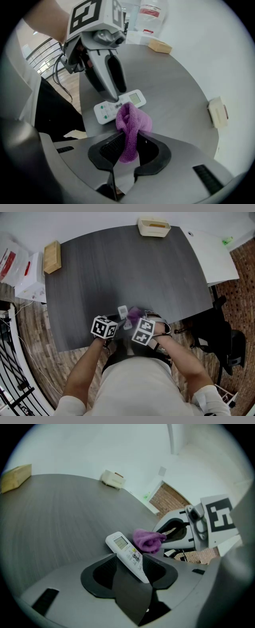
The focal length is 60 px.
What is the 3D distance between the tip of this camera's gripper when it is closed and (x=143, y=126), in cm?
3.4

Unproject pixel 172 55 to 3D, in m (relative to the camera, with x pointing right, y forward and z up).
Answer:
(0.462, 0.454, 0.489)

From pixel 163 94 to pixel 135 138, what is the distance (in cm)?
19.2

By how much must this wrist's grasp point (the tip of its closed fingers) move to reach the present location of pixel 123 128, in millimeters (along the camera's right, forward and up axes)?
(-3, -8, 6)

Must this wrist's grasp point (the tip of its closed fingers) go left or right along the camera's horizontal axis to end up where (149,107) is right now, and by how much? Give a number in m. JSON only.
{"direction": "right", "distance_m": 0.068}

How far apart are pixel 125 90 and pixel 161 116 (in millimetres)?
135

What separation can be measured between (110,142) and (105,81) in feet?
0.263

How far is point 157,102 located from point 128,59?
255 mm

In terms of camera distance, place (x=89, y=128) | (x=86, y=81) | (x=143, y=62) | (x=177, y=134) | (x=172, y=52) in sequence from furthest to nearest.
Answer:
1. (x=172, y=52)
2. (x=143, y=62)
3. (x=86, y=81)
4. (x=177, y=134)
5. (x=89, y=128)

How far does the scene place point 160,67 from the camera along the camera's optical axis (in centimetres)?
29.4

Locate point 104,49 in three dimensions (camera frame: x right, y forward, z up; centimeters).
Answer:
(-4.2, 7.9, 9.0)

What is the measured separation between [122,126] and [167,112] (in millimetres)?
157

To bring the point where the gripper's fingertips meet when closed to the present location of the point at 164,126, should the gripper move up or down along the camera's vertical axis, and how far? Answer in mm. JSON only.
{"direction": "down", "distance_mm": 23}

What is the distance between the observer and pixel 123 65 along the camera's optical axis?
0.247 metres

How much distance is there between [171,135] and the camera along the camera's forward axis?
14.7 cm

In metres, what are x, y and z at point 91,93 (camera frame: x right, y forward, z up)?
(-0.118, 0.165, 0.023)

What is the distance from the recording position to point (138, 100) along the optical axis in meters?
0.160

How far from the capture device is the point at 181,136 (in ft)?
0.489

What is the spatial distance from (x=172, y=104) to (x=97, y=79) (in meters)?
0.245

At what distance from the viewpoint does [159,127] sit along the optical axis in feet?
0.504

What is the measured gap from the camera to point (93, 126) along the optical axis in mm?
128

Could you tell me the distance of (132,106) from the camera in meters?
0.115

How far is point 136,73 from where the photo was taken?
0.233 metres

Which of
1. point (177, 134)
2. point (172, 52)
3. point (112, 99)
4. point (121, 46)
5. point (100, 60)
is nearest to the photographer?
point (100, 60)

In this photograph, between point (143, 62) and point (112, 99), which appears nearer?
point (112, 99)

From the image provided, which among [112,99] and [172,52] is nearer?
[112,99]

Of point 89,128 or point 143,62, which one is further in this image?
point 143,62
